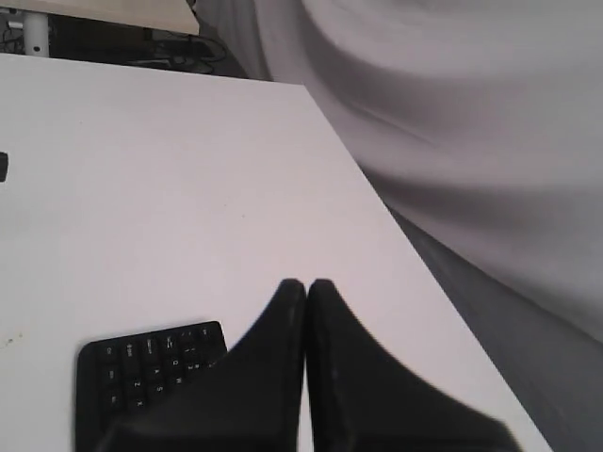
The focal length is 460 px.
The side offset from the fingertips to the keyboard at [128, 372] works out to 6.5 in left.
To point straight at the keyboard at [128, 372], the robot's hand shifts in its camera picture down.
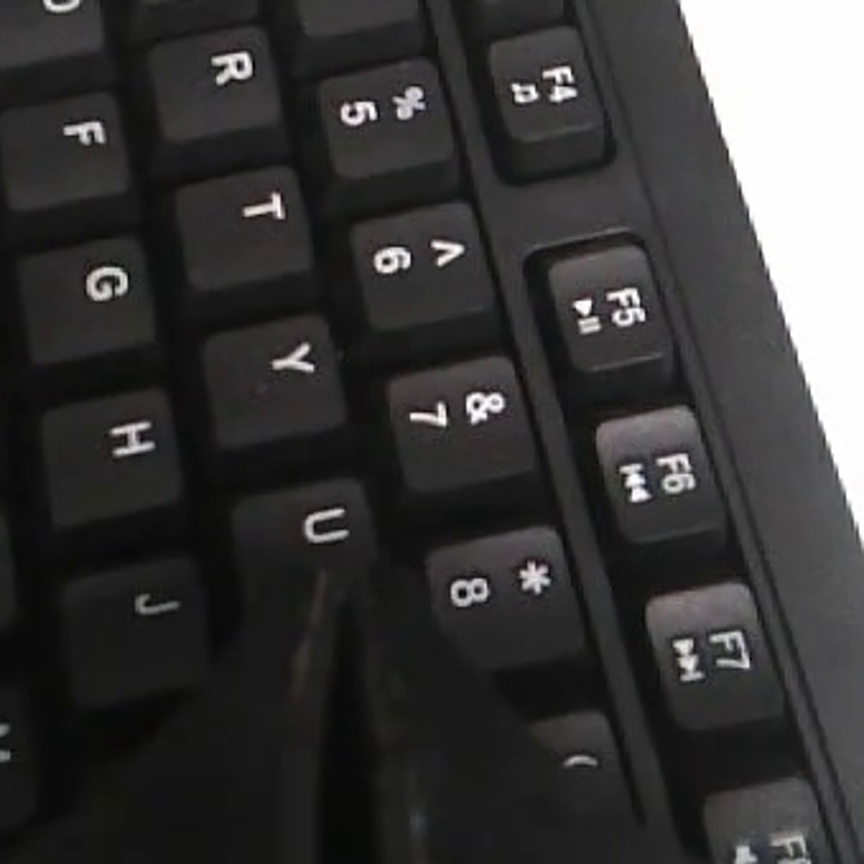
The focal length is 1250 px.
The side offset from the fingertips to the keyboard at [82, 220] works out to 1.2 in left.
To point straight at the keyboard, the robot's hand shifts in its camera picture up.
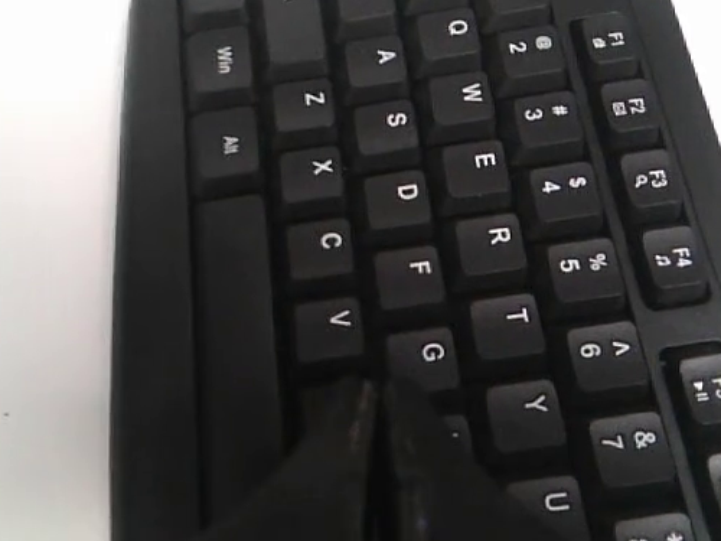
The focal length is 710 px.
The side offset from the fingertips to the keyboard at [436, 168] works out to 0.6 in right.
To point straight at the keyboard, the robot's hand shifts in its camera picture up.
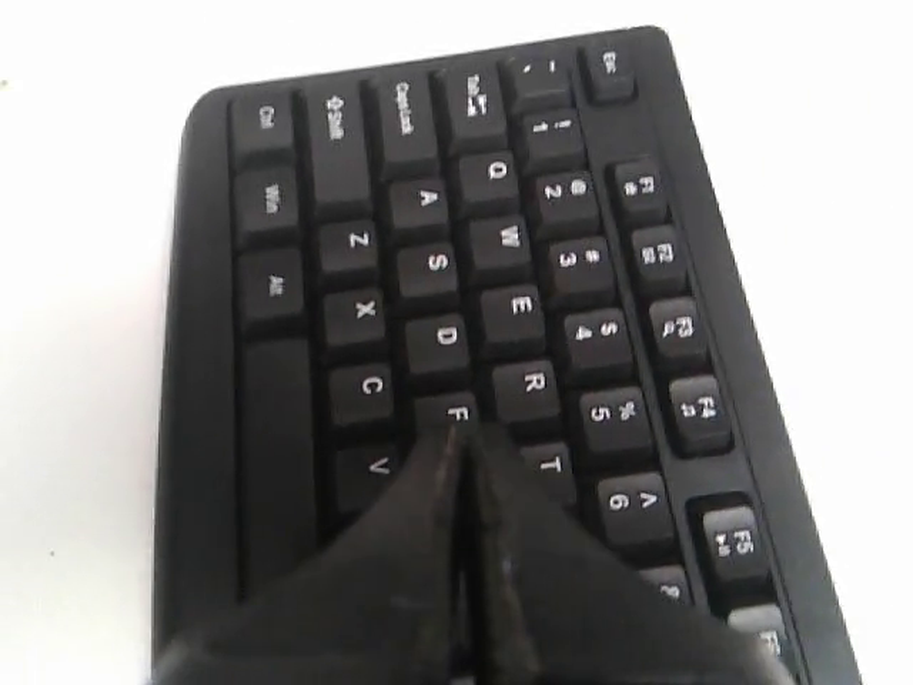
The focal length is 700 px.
The side offset from the fingertips to the keyboard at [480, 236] works out to 0.2 in right.
To point straight at the keyboard, the robot's hand shifts in its camera picture up.
